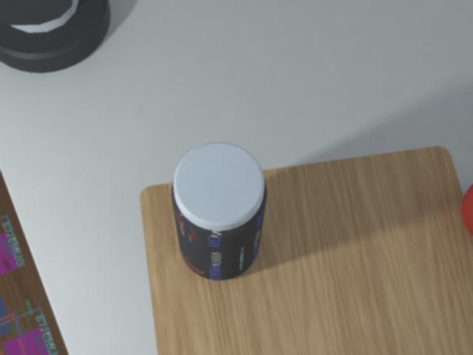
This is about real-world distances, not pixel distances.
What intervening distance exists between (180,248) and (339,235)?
6.14 inches

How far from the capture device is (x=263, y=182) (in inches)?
22.43

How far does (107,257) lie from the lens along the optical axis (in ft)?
2.298

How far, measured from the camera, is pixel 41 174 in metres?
0.733

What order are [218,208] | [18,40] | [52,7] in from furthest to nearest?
1. [18,40]
2. [52,7]
3. [218,208]

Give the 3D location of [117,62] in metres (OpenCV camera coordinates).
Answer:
(-0.126, -0.122, 0.786)

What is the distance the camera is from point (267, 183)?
0.733 metres

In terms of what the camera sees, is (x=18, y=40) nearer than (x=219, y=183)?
No

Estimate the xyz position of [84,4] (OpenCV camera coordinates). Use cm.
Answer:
(-15.9, -18.1, 77.2)

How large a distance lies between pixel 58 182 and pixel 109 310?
14.1 cm

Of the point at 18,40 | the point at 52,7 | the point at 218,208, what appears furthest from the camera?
the point at 18,40

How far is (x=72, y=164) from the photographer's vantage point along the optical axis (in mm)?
738

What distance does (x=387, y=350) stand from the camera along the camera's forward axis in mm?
670

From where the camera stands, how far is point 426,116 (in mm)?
767

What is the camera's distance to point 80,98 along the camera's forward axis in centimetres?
76.7

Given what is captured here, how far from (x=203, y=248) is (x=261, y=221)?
0.173 feet

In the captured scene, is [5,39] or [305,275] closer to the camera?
[305,275]

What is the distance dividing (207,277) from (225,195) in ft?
0.473

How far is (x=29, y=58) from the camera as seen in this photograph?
2.457 feet

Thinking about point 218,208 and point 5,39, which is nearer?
point 218,208

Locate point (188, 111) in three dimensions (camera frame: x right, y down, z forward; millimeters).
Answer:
(-50, -68, 764)

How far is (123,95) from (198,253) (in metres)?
0.228
